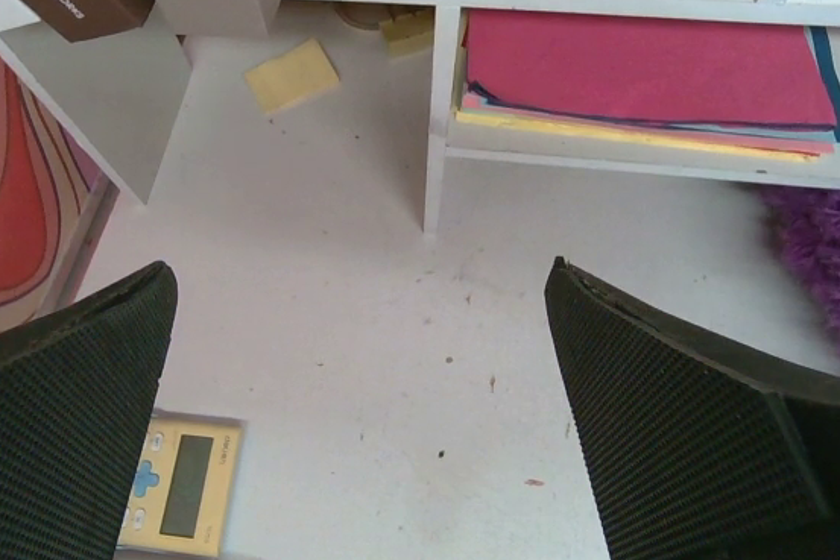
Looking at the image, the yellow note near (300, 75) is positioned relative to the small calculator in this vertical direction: up.
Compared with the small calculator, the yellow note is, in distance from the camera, farther.
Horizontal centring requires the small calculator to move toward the right.
